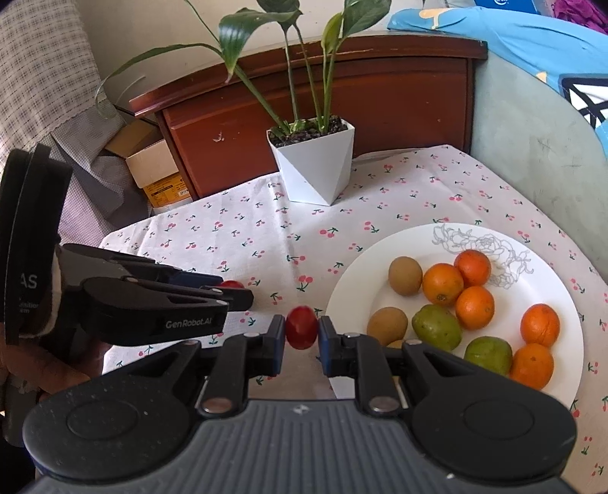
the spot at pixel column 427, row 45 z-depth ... 262mm
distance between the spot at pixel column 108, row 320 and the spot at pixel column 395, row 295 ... 190mm
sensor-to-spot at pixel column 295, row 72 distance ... 288mm
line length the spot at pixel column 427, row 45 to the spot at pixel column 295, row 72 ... 179mm
